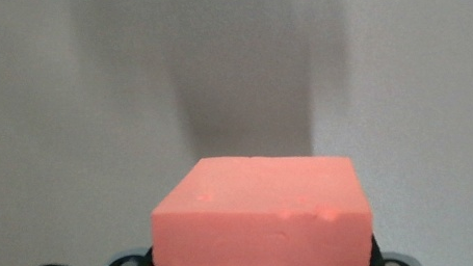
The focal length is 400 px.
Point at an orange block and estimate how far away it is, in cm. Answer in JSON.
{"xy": [263, 238], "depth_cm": 11.0}
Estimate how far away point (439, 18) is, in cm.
22.5
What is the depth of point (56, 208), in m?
0.230
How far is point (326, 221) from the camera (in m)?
0.111
